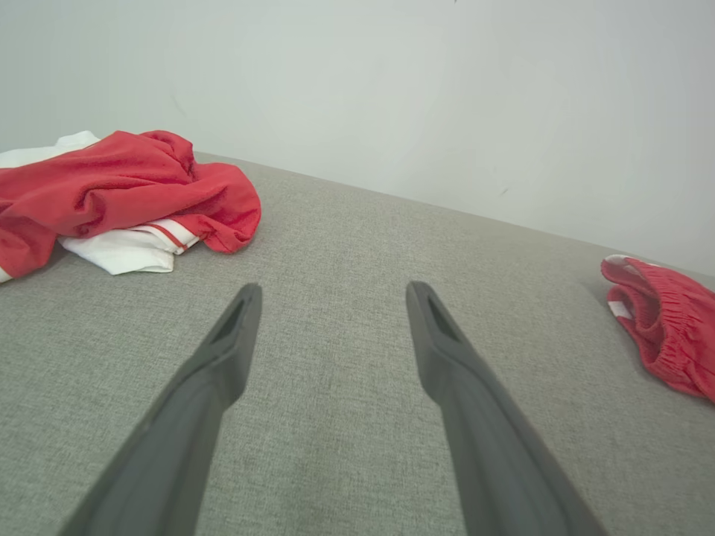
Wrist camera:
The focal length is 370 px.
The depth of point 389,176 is 644 mm.
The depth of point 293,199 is 385 mm.
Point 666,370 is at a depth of 262 mm.
